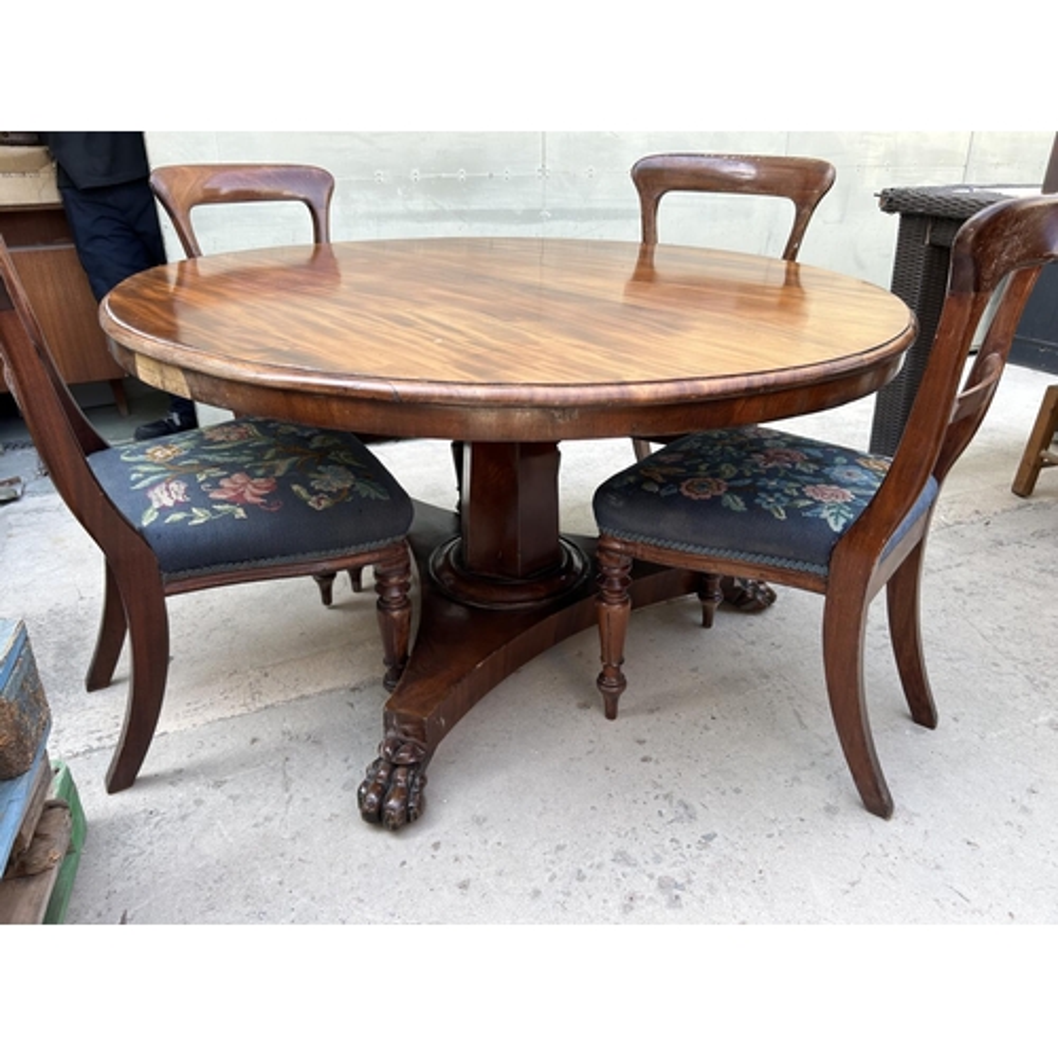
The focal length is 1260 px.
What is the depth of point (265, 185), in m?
2.30
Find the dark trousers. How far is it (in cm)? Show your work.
Position in the image: (117, 240)
Edges: (98, 189), (183, 415)
Size in pixels = sqrt((183 - 98)**2 + (415 - 189)**2) = 241 px
Real size ~ 56.5 cm
Depth = focal length * real size / size in pixels = 1260 * 56.5 / 241 = 295.4 cm
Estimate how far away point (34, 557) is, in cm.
241.2
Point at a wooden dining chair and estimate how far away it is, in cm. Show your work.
Position in the image: (731, 180)
Edges: (709, 625), (735, 155)
Size in pixels = sqrt((735 - 709)**2 + (625 - 155)**2) = 471 px
Real size ~ 86.0 cm
Depth = focal length * real size / size in pixels = 1260 * 86.0 / 471 = 230.1 cm
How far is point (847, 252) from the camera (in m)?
3.84
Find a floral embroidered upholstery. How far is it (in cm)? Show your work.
Position in the image: (743, 498)
Edges: (595, 502), (934, 489)
Size in pixels = sqrt((934 - 595)**2 + (502 - 489)**2) = 339 px
Real size ~ 46.3 cm
Depth = focal length * real size / size in pixels = 1260 * 46.3 / 339 = 172.1 cm
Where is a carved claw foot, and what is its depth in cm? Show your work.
Position in the image: (394, 783)
Edges: (384, 826), (407, 739)
Size in pixels = sqrt((407 - 384)**2 + (826 - 739)**2) = 90 px
Real size ~ 12.2 cm
Depth = focal length * real size / size in pixels = 1260 * 12.2 / 90 = 170.8 cm
